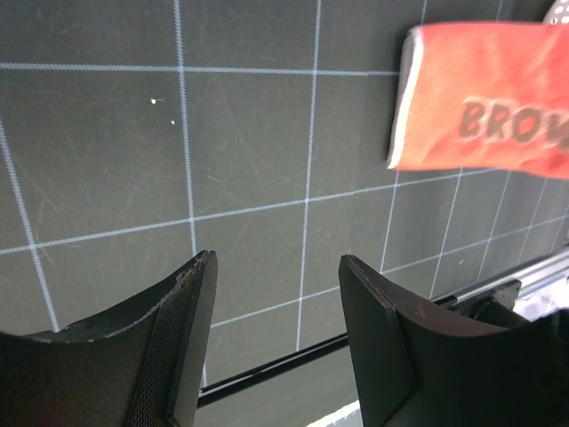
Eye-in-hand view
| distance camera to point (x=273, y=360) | 37.5 cm |
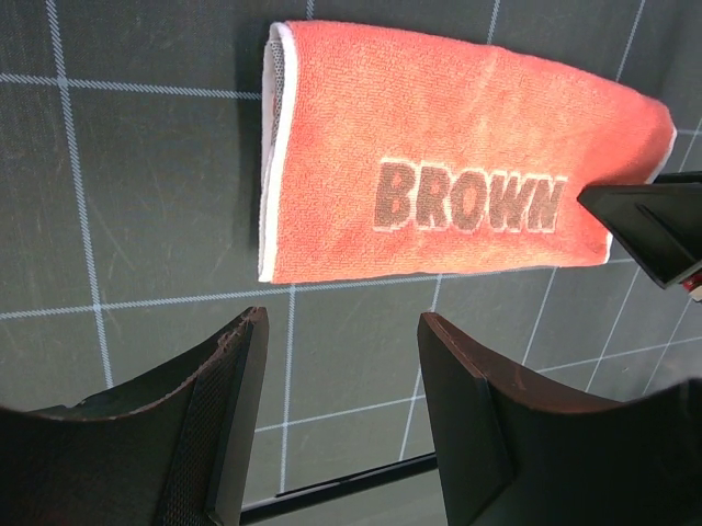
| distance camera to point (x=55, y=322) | 21.6 cm |
